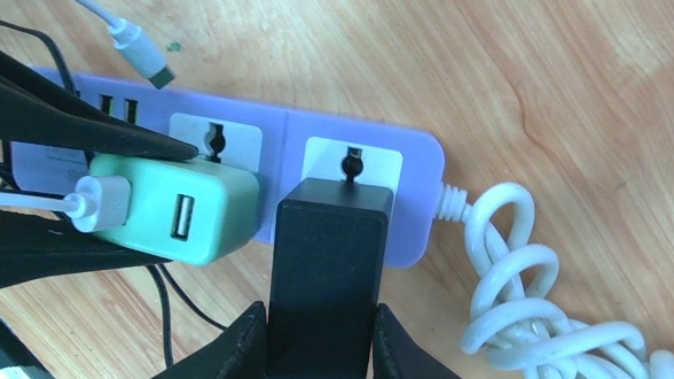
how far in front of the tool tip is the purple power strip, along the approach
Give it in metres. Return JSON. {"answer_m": 0.053}
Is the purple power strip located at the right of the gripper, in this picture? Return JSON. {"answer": false}
